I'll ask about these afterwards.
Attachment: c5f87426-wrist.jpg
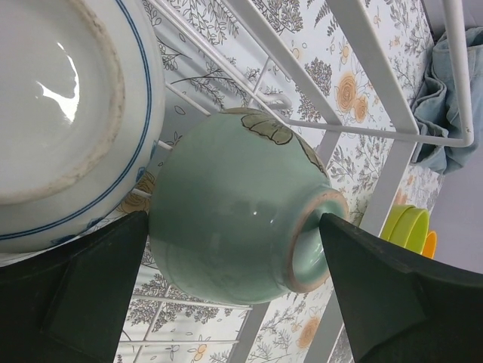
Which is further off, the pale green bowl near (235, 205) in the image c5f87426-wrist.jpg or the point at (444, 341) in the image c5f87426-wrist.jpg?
The pale green bowl near (235, 205) in the image c5f87426-wrist.jpg
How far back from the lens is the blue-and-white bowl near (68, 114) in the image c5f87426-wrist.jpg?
Approximately 6.5cm
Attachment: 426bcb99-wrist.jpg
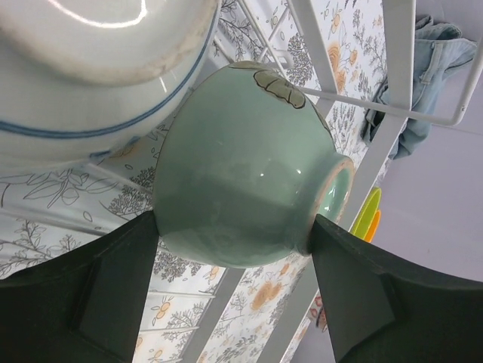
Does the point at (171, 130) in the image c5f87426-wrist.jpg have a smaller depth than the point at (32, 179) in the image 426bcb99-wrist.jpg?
Nope
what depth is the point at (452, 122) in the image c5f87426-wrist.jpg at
Approximately 45.3cm
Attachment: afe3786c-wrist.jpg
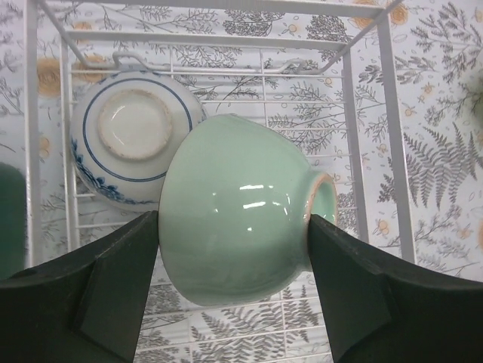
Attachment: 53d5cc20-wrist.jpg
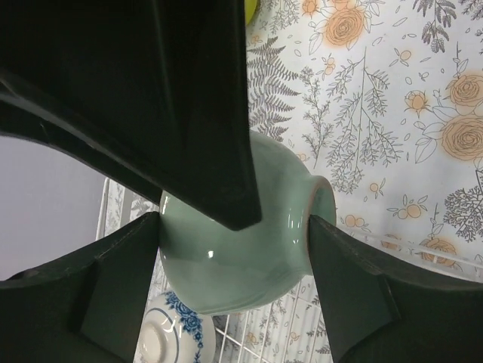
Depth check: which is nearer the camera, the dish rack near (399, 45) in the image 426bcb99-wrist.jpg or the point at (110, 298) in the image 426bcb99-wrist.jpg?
The point at (110, 298) in the image 426bcb99-wrist.jpg
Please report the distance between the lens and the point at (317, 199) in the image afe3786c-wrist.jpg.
Approximately 15.8cm
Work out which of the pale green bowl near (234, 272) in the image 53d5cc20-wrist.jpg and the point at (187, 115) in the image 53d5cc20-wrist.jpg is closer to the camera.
The point at (187, 115) in the image 53d5cc20-wrist.jpg
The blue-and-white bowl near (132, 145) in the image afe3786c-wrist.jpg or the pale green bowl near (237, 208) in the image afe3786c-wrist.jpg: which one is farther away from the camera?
The blue-and-white bowl
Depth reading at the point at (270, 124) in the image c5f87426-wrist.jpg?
Approximately 13.6cm
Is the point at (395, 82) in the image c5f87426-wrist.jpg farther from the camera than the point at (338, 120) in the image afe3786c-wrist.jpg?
Nope
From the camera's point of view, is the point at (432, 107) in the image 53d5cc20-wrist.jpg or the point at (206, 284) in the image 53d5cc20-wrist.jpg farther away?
The point at (432, 107) in the image 53d5cc20-wrist.jpg
